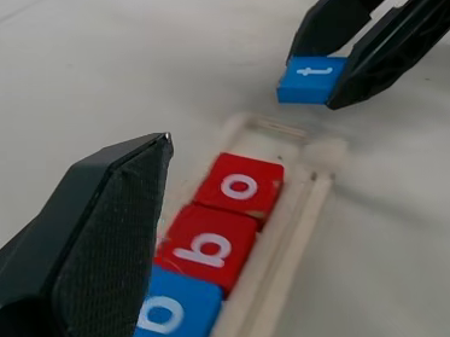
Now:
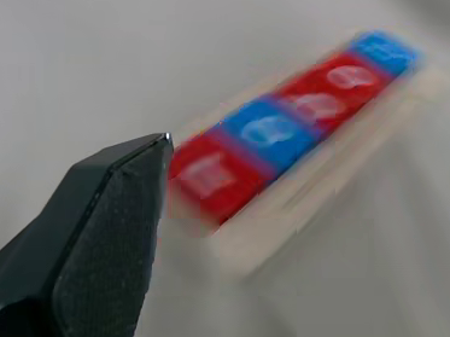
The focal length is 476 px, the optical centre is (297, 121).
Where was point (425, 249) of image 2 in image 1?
[383, 335]
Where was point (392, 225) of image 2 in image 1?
[339, 320]
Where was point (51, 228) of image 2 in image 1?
on the gripper
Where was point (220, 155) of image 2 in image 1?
hidden
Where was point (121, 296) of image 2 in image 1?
on the gripper
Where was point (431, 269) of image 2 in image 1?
out of view
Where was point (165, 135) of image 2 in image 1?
on the gripper
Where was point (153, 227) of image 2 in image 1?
on the gripper
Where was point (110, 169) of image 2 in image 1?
on the gripper
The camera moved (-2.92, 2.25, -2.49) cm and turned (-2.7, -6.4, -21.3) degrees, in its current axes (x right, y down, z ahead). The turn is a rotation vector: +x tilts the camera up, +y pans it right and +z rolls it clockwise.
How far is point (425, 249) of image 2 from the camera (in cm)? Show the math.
Same point in image 1: (383, 335)
Lens distortion: small
With the camera's turn undone = (383, 335) rotated by (2.7, 6.4, 21.3) degrees = (355, 338)
Disparity in y = 338 - 249 = 89 px
Pixels from centre = 338 - 121 = 217 px
Depth = (focal length × move down - pixels from centre × move ahead) / disparity = (476 × 2.25 - 217 × (-2.49)) / 89 = (1071 - (-540.33)) / 89 = 1611.33 / 89 = 18.1 cm
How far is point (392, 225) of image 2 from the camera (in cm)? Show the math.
Same point in image 1: (339, 320)
Lens distortion: small
With the camera's turn undone = (339, 320) rotated by (2.7, 6.4, 21.3) degrees = (320, 307)
Disparity in y = 307 - 225 = 82 px
Pixels from centre = 307 - 121 = 186 px
Depth = (focal length × move down - pixels from centre × move ahead) / disparity = (476 × 2.25 - 186 × (-2.49)) / 82 = (1071 - (-463.14)) / 82 = 1534.14 / 82 = 18.7 cm
